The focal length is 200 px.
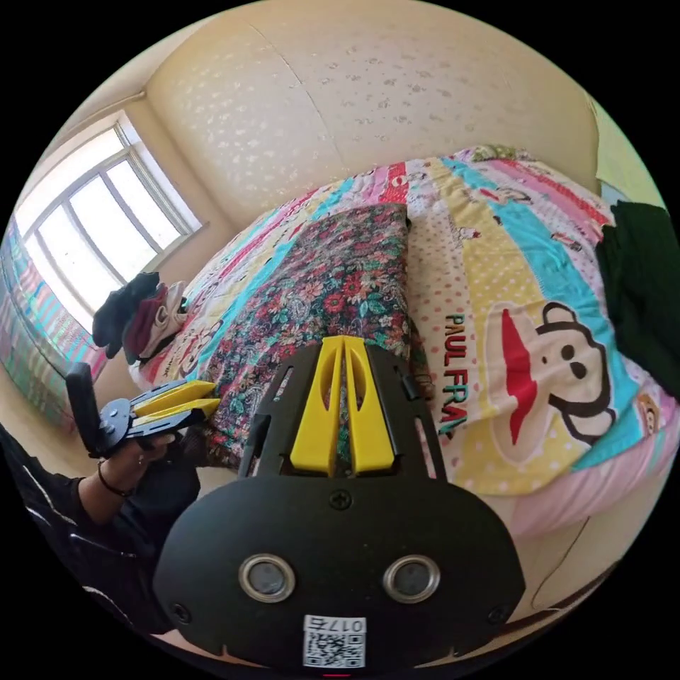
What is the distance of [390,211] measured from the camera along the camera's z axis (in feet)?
1.173

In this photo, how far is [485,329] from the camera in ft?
0.629

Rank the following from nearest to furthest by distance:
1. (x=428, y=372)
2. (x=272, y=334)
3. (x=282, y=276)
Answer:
(x=428, y=372) → (x=272, y=334) → (x=282, y=276)

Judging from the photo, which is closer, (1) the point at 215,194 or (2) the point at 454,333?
(2) the point at 454,333

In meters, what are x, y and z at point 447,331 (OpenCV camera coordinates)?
(0.126, -0.019, 0.210)

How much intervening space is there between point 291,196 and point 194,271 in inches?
43.85

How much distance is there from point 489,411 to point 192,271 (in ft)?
6.963

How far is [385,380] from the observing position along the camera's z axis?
3.51 inches

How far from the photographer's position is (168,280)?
4.203 feet

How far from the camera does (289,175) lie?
4.118 ft

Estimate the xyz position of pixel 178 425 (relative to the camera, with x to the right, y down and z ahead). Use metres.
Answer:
(-0.196, 0.095, 0.185)

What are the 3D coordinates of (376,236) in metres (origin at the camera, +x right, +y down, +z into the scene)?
(0.065, -0.190, 0.305)

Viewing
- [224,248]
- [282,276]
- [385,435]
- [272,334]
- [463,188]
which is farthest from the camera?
[224,248]

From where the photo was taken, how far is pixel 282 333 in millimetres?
254

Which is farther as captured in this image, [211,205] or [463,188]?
[211,205]

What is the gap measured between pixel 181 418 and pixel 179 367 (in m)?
0.320

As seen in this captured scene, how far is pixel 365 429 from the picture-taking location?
0.070m

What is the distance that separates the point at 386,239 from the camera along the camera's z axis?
279 millimetres

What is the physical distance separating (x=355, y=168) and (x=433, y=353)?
1.628 meters

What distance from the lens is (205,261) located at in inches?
61.36

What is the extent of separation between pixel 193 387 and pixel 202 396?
1.9 centimetres

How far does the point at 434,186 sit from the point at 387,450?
850mm

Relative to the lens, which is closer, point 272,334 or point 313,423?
point 313,423
